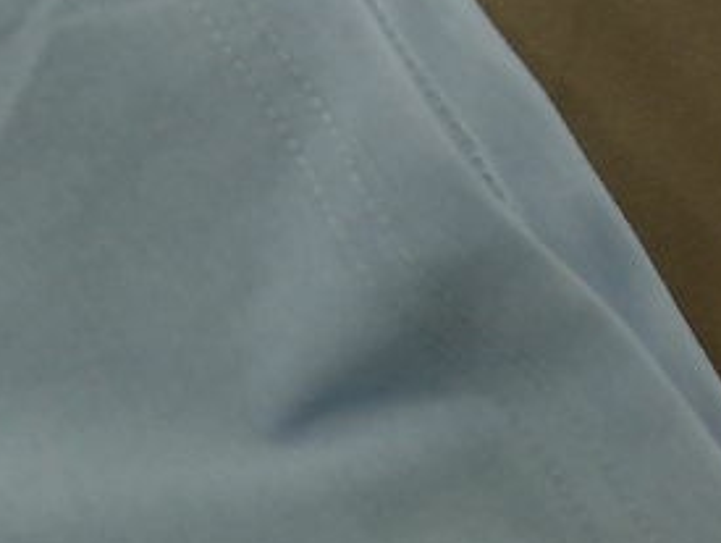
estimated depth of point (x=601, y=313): 16.6 cm
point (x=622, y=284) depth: 16.7 cm
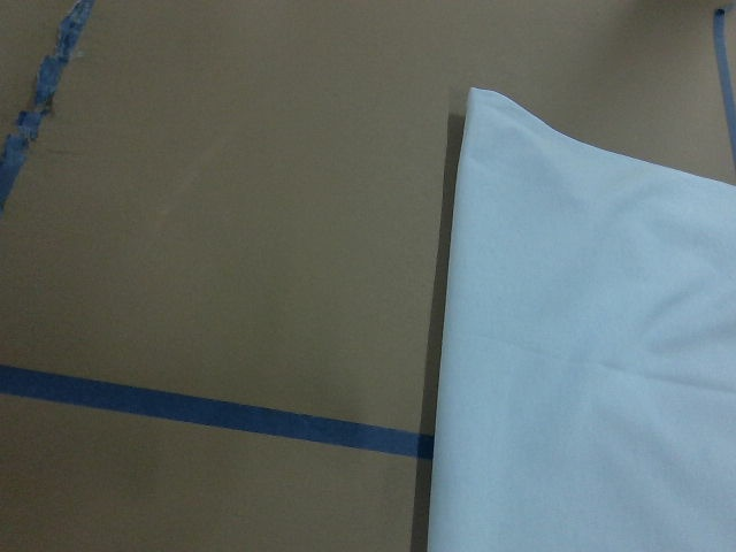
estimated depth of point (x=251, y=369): 22.2 cm
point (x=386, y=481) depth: 21.9 cm
